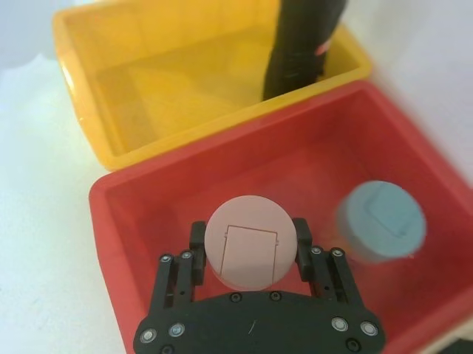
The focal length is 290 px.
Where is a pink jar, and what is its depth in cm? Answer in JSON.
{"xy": [247, 242], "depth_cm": 16.1}
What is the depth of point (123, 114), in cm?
29.7
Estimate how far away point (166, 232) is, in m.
0.246
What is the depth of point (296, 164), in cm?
27.7
